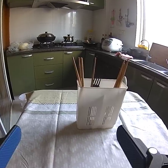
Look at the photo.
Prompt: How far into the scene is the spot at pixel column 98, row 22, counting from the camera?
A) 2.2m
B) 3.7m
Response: A

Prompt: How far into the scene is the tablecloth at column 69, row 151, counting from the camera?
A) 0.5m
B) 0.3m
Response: B

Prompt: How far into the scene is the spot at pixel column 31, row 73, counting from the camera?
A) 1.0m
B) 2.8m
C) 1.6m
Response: C

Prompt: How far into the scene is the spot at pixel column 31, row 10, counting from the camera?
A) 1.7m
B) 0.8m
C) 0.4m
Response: A

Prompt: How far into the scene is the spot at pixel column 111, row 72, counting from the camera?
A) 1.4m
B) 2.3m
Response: A

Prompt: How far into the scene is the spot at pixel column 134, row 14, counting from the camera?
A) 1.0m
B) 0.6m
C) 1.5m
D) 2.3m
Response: C

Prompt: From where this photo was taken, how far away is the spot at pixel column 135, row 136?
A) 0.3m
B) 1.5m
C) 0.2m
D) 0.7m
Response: A

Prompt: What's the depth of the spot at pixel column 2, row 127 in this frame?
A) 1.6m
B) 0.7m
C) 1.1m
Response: B

